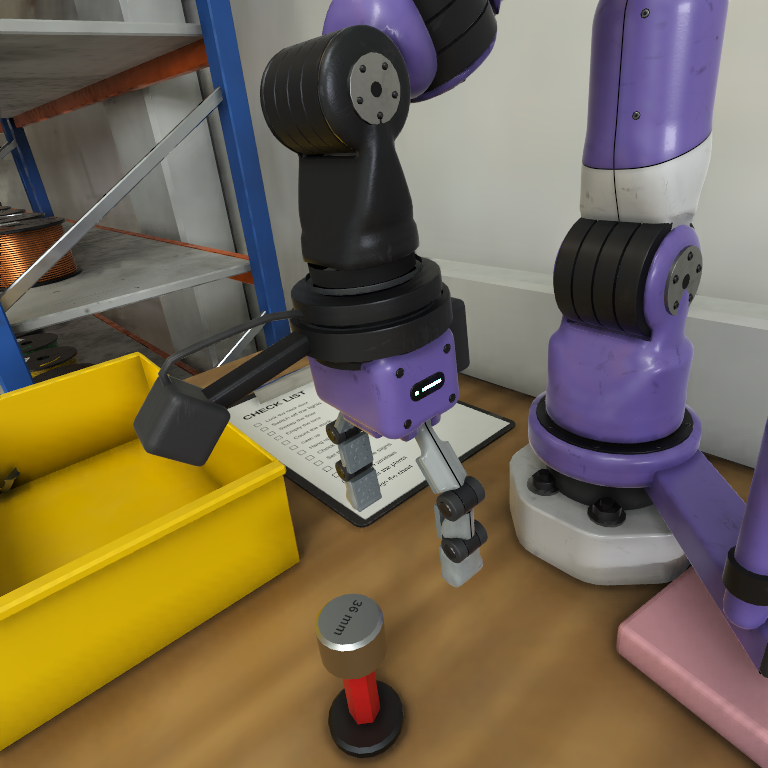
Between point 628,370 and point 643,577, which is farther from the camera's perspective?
point 643,577

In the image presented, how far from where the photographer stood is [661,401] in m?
0.351

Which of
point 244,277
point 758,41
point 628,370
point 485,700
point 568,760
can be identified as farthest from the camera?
point 244,277

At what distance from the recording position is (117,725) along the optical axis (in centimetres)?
33.0

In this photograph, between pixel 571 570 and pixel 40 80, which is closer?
pixel 571 570

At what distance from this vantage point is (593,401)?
1.192 ft

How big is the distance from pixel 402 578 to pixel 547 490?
130mm

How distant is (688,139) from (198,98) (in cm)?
134.0

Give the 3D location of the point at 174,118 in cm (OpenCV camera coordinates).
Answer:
(-50.8, -64.4, 131.2)

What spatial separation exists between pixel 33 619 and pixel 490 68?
0.809m

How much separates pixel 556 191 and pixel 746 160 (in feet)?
0.751

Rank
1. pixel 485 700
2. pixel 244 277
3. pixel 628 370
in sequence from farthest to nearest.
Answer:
1. pixel 244 277
2. pixel 628 370
3. pixel 485 700

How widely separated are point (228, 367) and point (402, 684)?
592 mm

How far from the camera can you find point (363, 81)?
0.174 metres

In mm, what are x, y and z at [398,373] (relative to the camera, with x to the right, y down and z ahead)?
(6, -4, 211)

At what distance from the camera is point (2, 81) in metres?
1.166

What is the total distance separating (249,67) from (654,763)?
1.326 m

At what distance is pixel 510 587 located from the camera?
395mm

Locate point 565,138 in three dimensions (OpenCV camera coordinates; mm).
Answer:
(239, -324, 713)

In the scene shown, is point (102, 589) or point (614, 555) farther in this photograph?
point (614, 555)

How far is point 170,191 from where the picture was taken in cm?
135.8

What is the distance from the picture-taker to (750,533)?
0.233m

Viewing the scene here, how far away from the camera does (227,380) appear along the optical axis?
8.08 inches
